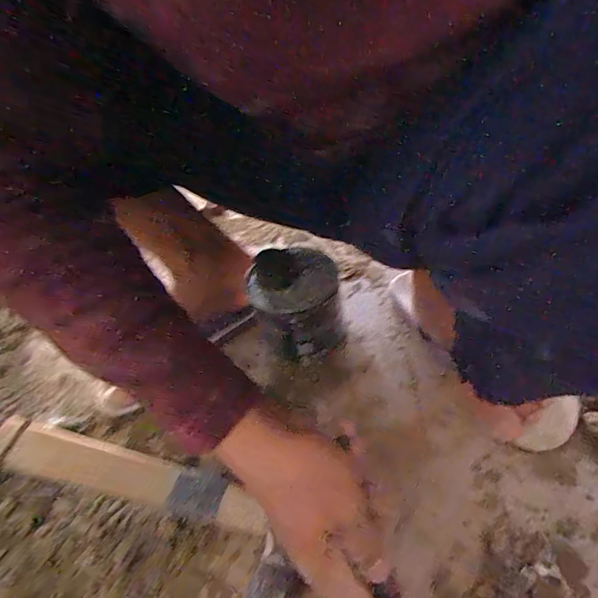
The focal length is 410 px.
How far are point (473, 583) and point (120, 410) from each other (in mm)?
363

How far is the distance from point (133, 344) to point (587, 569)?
0.43 meters

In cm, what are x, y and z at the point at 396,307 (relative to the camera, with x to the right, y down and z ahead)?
(11.9, 1.2, 48.8)

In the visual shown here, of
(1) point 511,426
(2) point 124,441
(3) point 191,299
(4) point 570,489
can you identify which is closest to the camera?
(4) point 570,489

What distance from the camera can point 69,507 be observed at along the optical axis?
14.91 inches

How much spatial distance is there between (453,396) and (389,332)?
0.342 feet

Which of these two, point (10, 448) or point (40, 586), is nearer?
point (40, 586)

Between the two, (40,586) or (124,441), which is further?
(124,441)

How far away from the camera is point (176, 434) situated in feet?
1.38

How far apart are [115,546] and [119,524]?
17 millimetres

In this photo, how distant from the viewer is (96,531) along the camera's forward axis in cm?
35.8

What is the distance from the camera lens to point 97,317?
393mm

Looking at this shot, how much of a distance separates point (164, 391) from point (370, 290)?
0.27 m

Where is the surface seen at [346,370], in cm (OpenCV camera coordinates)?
(5.4, 8.0, 44.6)

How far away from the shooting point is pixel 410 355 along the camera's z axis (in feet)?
1.45

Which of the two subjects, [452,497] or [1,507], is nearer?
[452,497]

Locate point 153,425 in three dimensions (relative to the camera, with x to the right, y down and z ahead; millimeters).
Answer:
(-147, 131, 433)

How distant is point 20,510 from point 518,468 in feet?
1.43

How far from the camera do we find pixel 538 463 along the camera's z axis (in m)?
0.34

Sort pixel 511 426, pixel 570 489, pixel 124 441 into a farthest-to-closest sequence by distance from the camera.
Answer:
1. pixel 124 441
2. pixel 511 426
3. pixel 570 489

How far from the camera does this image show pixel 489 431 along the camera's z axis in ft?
1.19

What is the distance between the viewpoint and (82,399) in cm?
46.6

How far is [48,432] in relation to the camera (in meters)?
0.39
